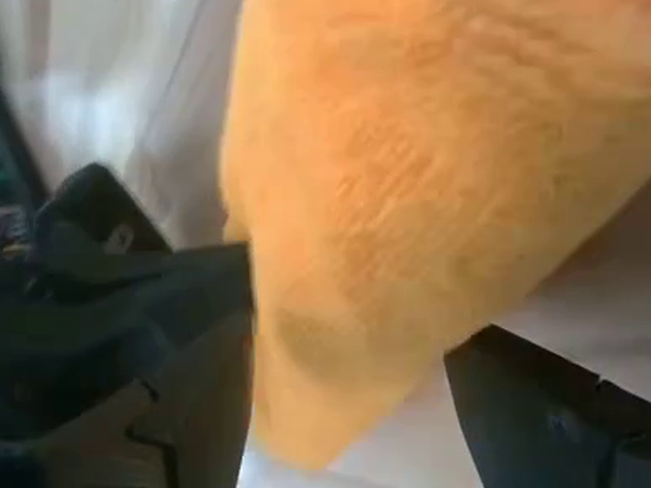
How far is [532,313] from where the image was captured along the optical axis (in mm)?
105

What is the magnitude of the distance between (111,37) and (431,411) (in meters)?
0.186

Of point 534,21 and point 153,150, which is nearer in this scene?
point 534,21

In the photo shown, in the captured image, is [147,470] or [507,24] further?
[507,24]

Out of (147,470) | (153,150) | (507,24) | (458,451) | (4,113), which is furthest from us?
(4,113)

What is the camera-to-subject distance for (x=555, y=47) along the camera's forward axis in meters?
0.070

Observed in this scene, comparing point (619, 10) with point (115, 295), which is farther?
point (115, 295)

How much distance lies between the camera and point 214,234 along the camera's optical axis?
207 millimetres

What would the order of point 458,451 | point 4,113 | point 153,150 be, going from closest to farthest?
point 458,451, point 153,150, point 4,113

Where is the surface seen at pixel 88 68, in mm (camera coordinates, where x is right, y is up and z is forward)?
(-114, 84, 254)

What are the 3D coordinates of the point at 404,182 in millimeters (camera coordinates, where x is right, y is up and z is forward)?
(12, 9, 85)

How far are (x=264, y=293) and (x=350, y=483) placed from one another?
0.365 ft

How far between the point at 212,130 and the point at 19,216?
388 millimetres

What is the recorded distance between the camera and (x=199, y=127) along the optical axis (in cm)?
18.4

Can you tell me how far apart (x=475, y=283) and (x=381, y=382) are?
0.033 meters

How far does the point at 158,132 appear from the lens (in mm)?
213

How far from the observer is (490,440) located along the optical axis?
0.288ft

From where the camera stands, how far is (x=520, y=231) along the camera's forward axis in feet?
0.264

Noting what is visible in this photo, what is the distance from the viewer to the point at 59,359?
141 mm

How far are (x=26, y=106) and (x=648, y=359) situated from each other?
434 mm

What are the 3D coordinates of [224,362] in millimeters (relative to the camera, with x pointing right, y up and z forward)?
(-15, -17, 80)

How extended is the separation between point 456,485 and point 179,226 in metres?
0.150

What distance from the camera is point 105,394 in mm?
151
